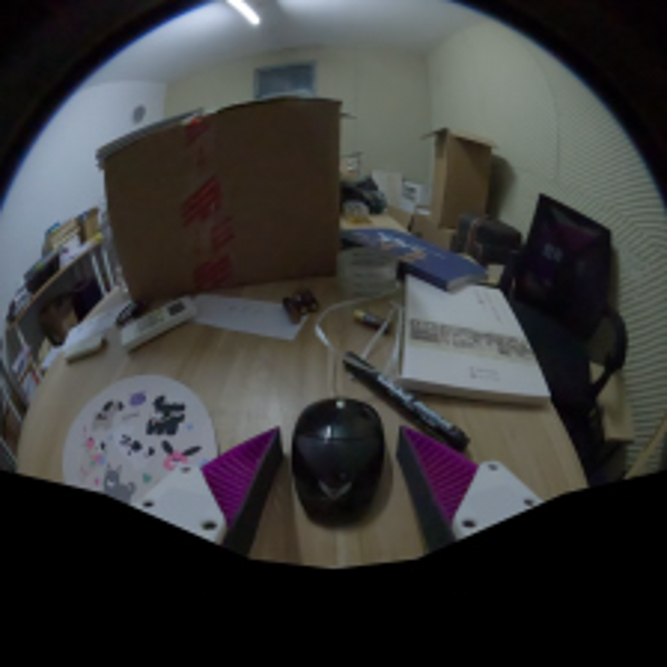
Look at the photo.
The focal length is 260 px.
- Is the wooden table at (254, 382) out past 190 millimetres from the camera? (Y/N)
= Y
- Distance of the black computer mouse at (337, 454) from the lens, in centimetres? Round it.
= 14
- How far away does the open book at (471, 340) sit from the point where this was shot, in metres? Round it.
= 0.28
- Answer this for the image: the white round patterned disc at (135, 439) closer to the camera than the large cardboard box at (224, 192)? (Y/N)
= Y
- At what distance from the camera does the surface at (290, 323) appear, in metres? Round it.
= 0.34
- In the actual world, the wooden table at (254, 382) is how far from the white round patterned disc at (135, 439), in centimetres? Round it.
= 15
